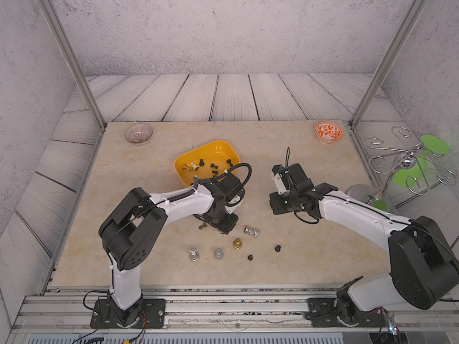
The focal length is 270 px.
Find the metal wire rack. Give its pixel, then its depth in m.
(404, 155), 0.754 m
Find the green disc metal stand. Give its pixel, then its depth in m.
(412, 163), 0.746 m
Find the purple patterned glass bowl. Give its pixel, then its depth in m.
(138, 133), 1.167 m
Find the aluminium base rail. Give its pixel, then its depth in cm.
(242, 308), 75.9 cm
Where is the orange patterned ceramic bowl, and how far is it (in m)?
(329, 132), 1.166 m
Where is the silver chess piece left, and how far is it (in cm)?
(193, 256), 83.7 cm
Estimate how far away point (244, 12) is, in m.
0.90
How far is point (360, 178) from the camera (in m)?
1.05
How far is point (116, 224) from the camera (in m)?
0.51
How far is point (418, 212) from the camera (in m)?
0.90
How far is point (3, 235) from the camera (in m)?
0.69
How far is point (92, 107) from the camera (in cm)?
116.4
